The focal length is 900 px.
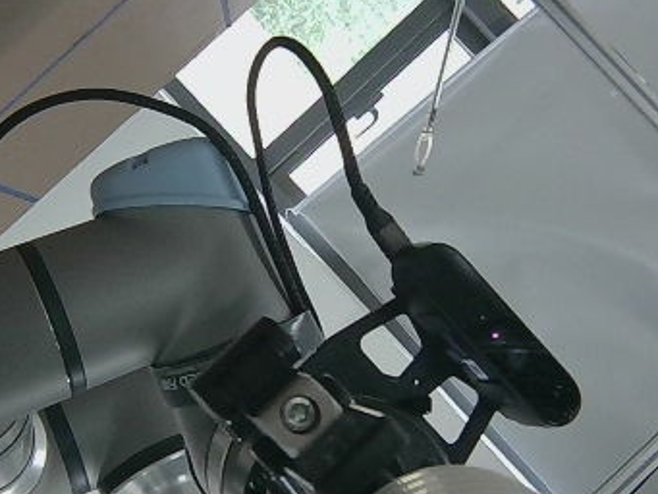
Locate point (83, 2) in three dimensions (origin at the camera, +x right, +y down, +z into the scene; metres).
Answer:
(-0.245, -0.244, 0.888)

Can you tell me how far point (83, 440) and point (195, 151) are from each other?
0.956ft

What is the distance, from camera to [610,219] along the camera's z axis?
106.45 inches

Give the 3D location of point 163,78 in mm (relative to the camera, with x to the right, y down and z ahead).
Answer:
(-246, -250, 1320)

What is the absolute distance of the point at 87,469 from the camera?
26.64 inches

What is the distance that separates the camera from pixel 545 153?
8.857ft

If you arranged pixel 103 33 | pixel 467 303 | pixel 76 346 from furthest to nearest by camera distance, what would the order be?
pixel 103 33 → pixel 76 346 → pixel 467 303

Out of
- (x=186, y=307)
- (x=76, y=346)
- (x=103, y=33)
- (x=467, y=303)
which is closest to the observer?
(x=467, y=303)

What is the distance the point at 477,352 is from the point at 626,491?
116.4cm

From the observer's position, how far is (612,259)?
269.5cm

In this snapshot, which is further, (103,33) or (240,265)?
(103,33)

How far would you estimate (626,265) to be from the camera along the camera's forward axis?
8.850 feet

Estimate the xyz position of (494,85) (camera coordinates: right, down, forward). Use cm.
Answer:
(49.0, -47.8, 270.1)

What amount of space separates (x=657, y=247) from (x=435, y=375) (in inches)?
99.50

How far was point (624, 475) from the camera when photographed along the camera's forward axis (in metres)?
1.381

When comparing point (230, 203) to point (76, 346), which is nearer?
point (76, 346)

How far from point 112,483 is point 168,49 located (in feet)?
2.329

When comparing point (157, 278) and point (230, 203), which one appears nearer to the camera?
point (157, 278)

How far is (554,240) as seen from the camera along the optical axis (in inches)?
105.62

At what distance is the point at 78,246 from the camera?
1.448ft

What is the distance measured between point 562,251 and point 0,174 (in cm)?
191.6

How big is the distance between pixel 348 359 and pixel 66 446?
385 millimetres

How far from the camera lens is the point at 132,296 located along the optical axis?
0.439 metres
